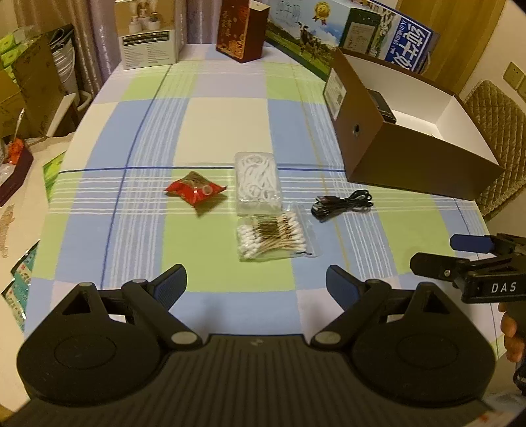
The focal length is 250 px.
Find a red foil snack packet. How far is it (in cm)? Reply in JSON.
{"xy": [194, 187], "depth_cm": 27.9}
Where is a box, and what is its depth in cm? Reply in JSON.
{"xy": [435, 150], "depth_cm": 27.6}
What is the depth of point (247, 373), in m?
0.048
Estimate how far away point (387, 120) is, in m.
0.359
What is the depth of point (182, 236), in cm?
27.6
